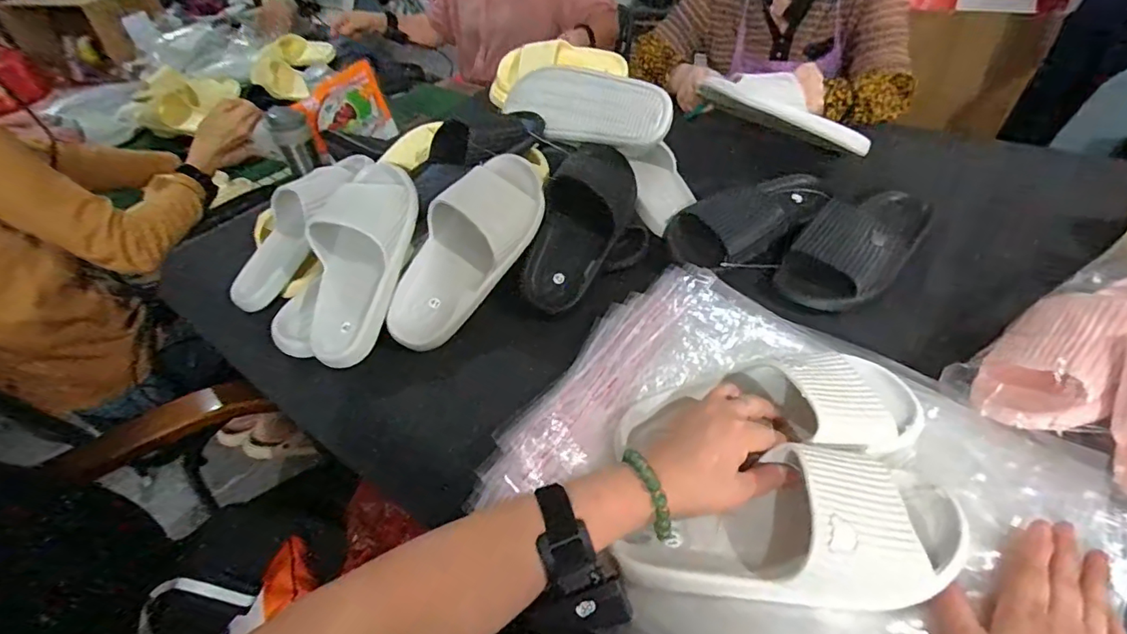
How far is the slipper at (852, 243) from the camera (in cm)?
63.4
